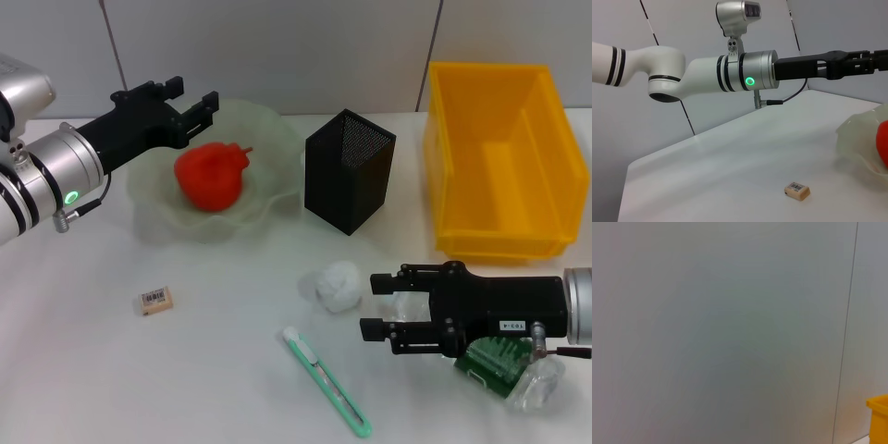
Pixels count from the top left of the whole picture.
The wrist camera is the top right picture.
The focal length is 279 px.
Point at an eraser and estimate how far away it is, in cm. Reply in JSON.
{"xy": [797, 190], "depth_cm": 41.1}
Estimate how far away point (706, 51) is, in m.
0.82
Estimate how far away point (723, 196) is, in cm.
48.2
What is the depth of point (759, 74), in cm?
40.7
